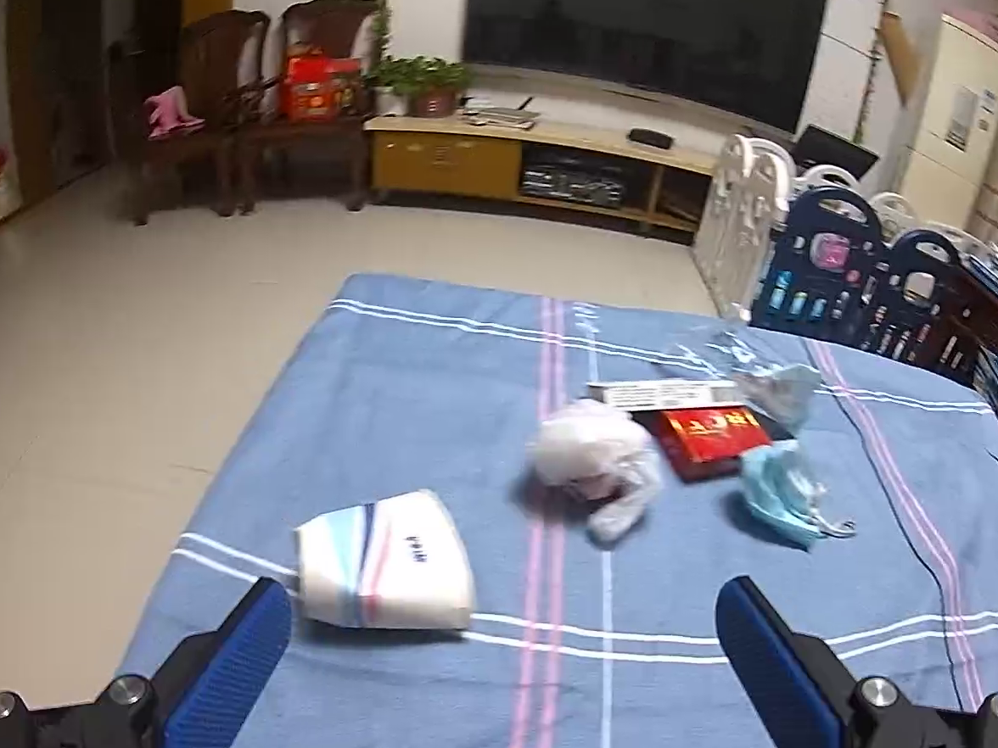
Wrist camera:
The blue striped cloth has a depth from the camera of 225 mm.
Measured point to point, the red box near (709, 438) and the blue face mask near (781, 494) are 72 mm apart.
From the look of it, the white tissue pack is 250 mm from the camera.
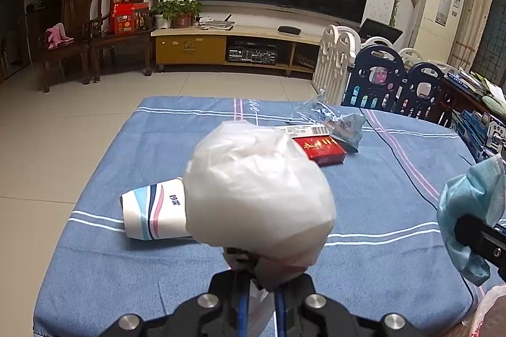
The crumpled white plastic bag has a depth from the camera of 72 mm.
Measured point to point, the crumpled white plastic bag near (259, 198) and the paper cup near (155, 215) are 212 mm apart.
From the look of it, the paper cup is 252 mm from the camera.
